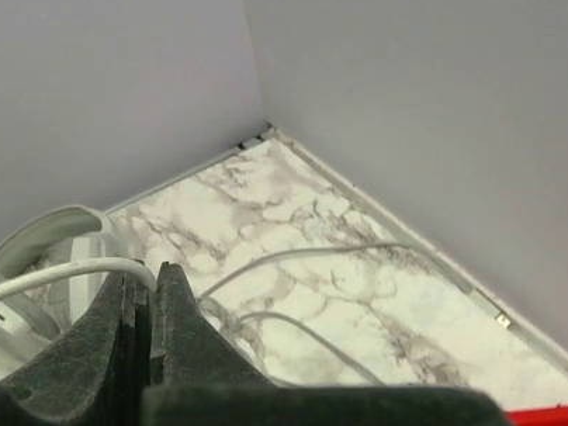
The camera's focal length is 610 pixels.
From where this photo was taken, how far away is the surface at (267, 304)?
The camera is 0.629 m from the surface at (267, 304).

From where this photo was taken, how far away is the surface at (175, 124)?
The camera is 0.828 m from the surface at (175, 124).

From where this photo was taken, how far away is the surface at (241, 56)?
The camera is 0.832 m from the surface at (241, 56).

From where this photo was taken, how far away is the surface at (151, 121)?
The camera is 0.804 m from the surface at (151, 121).

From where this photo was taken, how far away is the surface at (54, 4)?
The camera is 0.658 m from the surface at (54, 4).

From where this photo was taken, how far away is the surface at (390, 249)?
The camera is 0.670 m from the surface at (390, 249).

